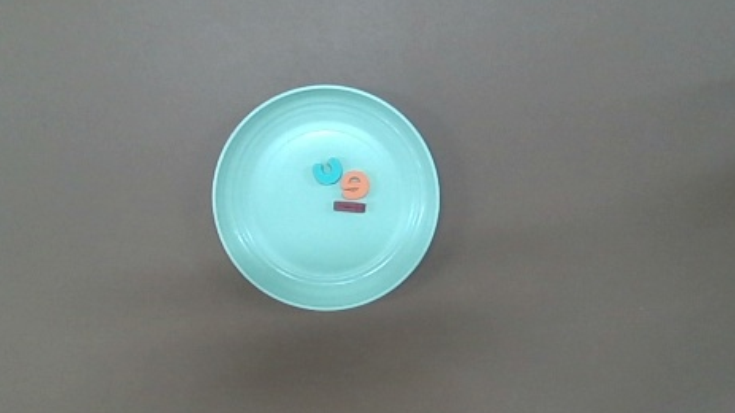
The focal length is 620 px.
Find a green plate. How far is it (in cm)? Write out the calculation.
Position in the image: (321, 258)
Edge pixels: (213, 198), (438, 198)
Span in the image = 438 − 213 = 225 px
Real span ≈ 19.6 cm
Depth = focal length × real span ÷ span in the image = 620 × 19.6 ÷ 225 = 54.0 cm
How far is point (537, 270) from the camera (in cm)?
56.7
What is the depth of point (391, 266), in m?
0.55
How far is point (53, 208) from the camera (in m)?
0.56
